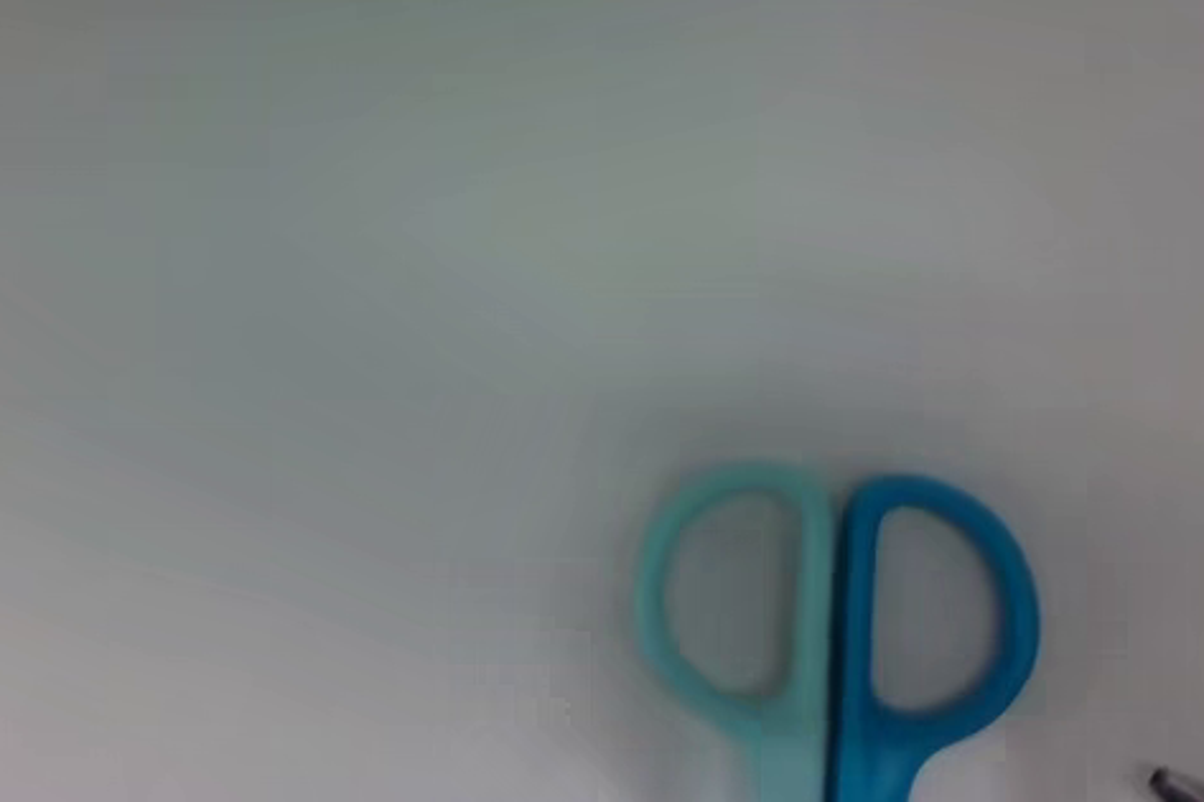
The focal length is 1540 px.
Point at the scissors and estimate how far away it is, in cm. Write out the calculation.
Pixel: (818, 739)
Edge pixels: (637, 632), (1037, 632)
Size in pixels = 1037 - 637 = 400 px
Real size ~ 5.1 cm
Distance from the camera = focal length * real size / size in pixels = 1540 * 5.1 / 400 = 19.6 cm
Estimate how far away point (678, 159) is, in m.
0.22
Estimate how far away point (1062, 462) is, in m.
0.21
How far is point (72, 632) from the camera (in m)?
0.21
